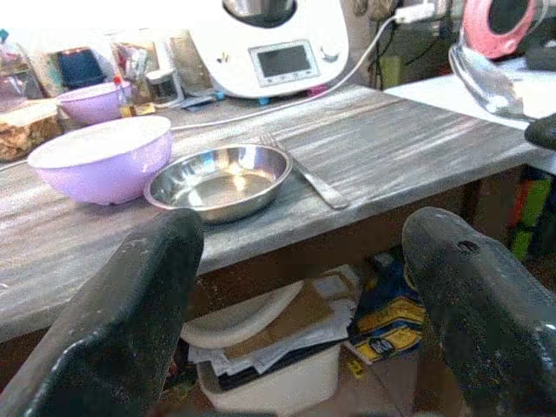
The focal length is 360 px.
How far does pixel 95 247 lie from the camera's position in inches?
12.26

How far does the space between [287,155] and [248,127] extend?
21.7cm

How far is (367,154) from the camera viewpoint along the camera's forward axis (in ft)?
1.31

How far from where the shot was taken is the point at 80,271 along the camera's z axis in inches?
11.17

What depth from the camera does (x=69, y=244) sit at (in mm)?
320

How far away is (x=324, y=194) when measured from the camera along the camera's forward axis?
33.4 centimetres

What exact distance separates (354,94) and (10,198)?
1.759ft

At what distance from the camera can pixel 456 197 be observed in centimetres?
35.0

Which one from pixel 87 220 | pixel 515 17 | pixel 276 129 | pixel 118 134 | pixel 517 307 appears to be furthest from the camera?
pixel 515 17

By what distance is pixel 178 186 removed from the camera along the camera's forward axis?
0.36 m

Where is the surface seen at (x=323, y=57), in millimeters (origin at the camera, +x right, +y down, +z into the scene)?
(78, -279, 652)

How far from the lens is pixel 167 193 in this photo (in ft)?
1.13

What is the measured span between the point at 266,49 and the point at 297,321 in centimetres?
53.3

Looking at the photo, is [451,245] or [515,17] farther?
[515,17]

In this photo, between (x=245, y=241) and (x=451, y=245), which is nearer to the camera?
(x=451, y=245)

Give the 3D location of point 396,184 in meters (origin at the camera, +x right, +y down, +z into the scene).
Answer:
(0.109, -0.023, 0.334)

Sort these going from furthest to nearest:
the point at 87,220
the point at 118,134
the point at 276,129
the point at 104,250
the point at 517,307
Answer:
the point at 276,129 → the point at 118,134 → the point at 87,220 → the point at 104,250 → the point at 517,307

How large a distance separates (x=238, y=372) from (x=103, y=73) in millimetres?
690

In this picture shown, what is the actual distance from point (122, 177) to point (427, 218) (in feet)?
1.02

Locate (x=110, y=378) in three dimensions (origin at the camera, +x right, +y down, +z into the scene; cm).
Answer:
(-2.8, 2.8, 5.9)

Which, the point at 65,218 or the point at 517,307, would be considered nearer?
the point at 517,307

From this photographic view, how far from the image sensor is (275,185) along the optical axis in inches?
12.03

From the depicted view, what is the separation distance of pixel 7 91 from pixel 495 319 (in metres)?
0.84
